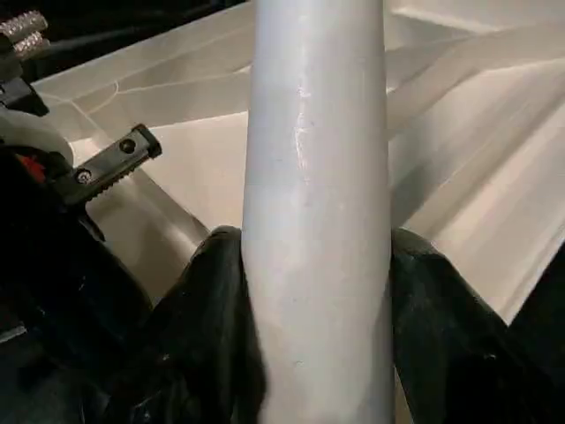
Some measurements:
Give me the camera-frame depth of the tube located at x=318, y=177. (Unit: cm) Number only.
9.0
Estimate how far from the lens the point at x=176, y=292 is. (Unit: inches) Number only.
2.9
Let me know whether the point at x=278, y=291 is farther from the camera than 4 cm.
yes
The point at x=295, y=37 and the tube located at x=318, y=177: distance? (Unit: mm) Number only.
41
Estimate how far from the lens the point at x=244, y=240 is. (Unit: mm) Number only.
92
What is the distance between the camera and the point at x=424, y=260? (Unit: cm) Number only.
8.3
